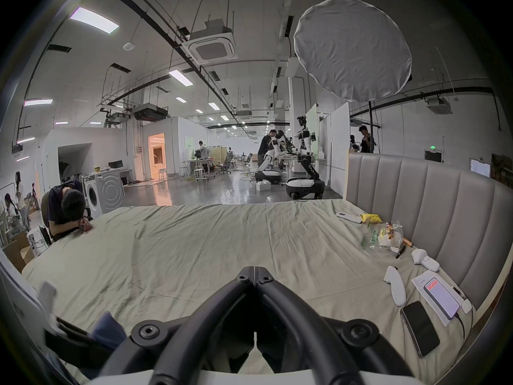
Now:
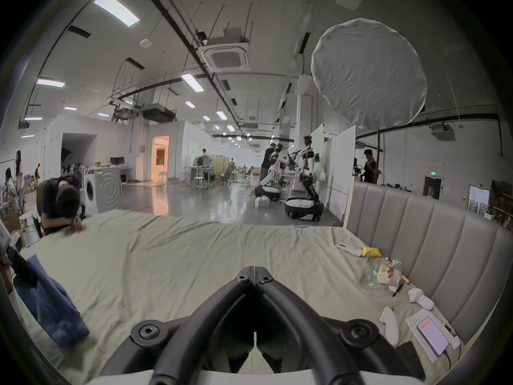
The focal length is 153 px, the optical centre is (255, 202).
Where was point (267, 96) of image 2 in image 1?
[257, 82]
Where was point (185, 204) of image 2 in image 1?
[188, 196]
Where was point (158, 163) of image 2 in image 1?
[156, 161]
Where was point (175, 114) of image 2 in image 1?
[167, 111]
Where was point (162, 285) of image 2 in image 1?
[169, 262]
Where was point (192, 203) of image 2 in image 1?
[195, 195]
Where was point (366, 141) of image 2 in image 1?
[362, 118]
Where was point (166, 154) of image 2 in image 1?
[163, 152]
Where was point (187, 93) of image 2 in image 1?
[177, 89]
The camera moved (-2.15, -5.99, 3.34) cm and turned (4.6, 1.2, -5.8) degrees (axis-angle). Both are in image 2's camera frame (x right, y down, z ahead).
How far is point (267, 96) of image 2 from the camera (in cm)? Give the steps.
In image 1: (257, 82)
Lens distortion: too large to triangulate
Depth by eye ≈ 612.7 cm
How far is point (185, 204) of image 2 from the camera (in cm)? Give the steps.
In image 1: (188, 196)
Lens distortion: small
Corrected for the turn = (188, 196) rotated by (-4.6, -1.2, 5.8) degrees = (185, 201)
Parallax in y = 201 - 204 = -3 px, too small to triangulate
Depth by eye ≈ 343.0 cm
